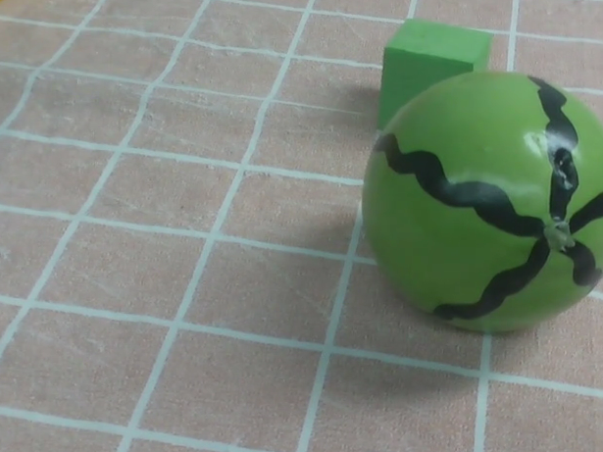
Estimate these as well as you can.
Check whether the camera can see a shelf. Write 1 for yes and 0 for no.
0
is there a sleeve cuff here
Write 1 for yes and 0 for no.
0
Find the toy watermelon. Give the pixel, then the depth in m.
(493, 202), 0.224 meters
